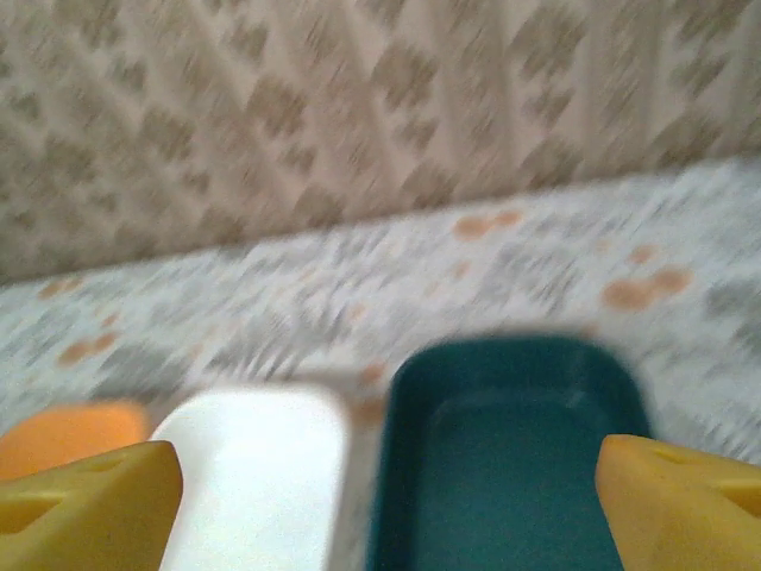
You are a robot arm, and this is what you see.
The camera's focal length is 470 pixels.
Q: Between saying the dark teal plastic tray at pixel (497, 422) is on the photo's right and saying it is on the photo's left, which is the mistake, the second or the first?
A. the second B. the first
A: A. the second
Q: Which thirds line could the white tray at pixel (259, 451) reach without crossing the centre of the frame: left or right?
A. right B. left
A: B. left
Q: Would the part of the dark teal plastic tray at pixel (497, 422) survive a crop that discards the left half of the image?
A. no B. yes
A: B. yes
